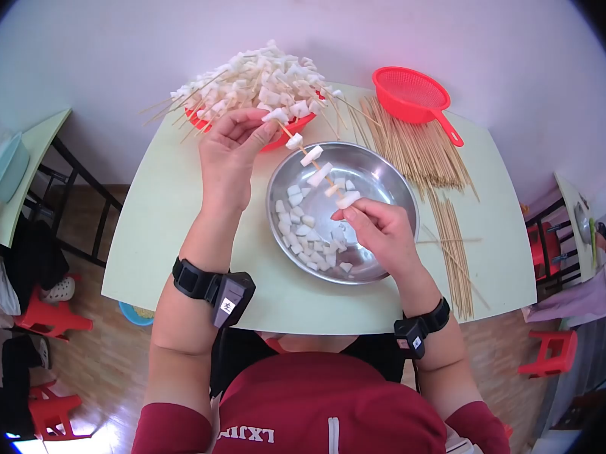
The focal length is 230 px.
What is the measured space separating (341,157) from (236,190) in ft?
0.596

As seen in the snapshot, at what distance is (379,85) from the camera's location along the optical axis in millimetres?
425

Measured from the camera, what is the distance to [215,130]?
8.60 inches

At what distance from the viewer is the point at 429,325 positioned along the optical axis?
10.48 inches

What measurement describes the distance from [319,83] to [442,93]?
32.4 cm

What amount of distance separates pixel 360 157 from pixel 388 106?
0.212 metres

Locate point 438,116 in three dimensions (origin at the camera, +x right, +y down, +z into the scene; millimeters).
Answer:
(275, -219, 373)

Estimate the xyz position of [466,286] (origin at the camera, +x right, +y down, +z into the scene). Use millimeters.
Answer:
(314, 115, 356)

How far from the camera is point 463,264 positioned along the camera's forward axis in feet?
1.229

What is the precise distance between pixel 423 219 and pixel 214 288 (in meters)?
0.379

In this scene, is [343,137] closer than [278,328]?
No

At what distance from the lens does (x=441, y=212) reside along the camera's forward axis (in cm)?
41.4

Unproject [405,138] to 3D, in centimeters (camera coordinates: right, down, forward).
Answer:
(22.9, -19.5, 45.6)

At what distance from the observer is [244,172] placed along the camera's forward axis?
22.5 centimetres

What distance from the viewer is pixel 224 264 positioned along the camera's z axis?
0.837ft

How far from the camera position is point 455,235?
397 mm

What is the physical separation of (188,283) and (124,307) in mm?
881

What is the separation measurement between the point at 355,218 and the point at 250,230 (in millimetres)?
183

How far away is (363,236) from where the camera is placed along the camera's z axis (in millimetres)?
253
